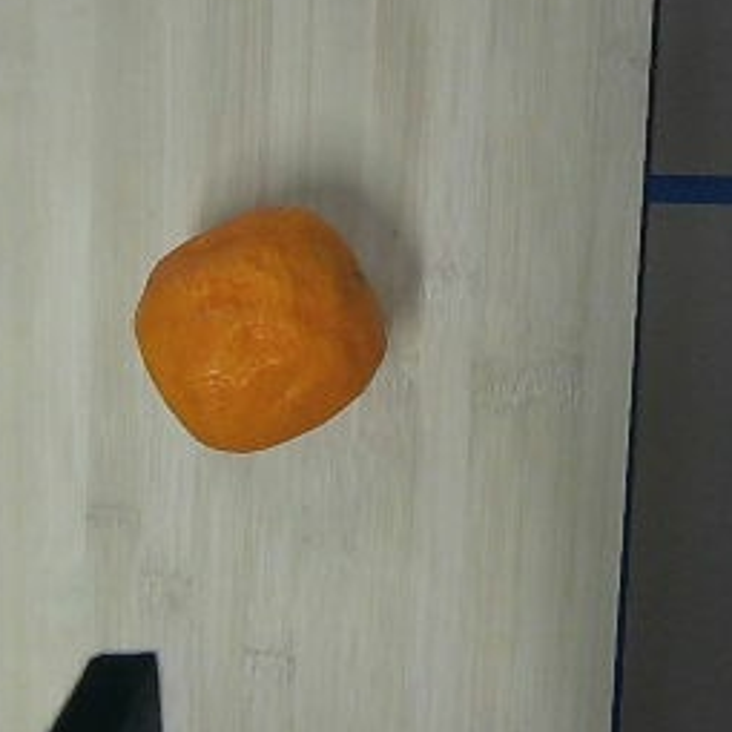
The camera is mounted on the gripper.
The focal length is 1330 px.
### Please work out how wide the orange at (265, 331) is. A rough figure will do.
7 cm

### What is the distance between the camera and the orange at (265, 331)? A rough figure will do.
39 cm

